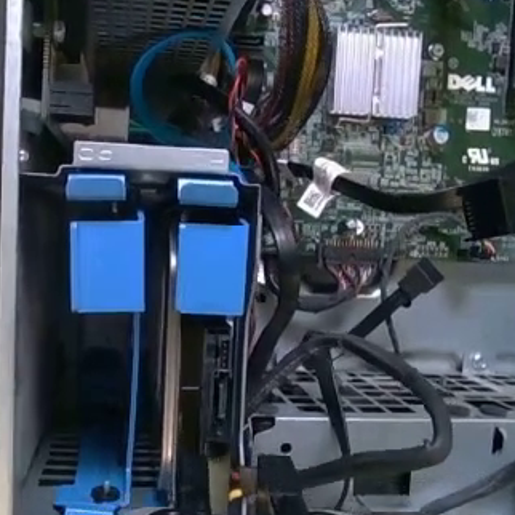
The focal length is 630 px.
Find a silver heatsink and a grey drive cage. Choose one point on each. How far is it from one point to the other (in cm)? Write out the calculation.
Silver heatsink: pixel (376, 67), depth ≈ 31.1 cm
Grey drive cage: pixel (147, 154), depth ≈ 17.8 cm
Offset in the image plane ≈ 12.7 cm
Depth offset = 31.1 - 17.8 = 13.3 cm
Total distance = √(offset in the image plane² + depth offset²) = √(12.7² + 13.3²) = 18.4 cm
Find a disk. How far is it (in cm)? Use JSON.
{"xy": [213, 267], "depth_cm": 18.2}
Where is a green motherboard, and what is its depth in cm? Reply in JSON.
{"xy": [469, 23], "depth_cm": 32.0}
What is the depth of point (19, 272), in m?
0.176
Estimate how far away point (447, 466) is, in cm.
25.6
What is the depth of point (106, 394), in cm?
32.4
